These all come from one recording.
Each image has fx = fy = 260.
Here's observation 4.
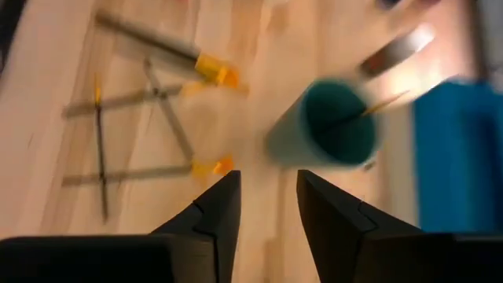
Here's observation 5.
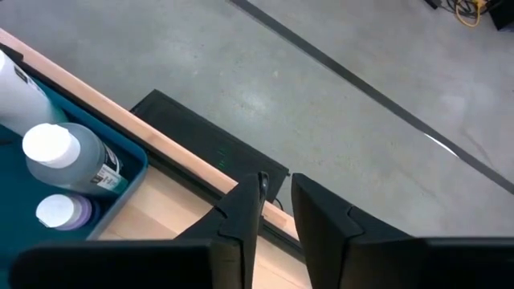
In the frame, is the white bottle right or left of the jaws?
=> left
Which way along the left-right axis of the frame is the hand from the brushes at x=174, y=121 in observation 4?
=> right
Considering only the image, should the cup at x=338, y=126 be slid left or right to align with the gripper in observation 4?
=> left
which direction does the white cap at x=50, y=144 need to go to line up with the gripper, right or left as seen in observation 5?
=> right
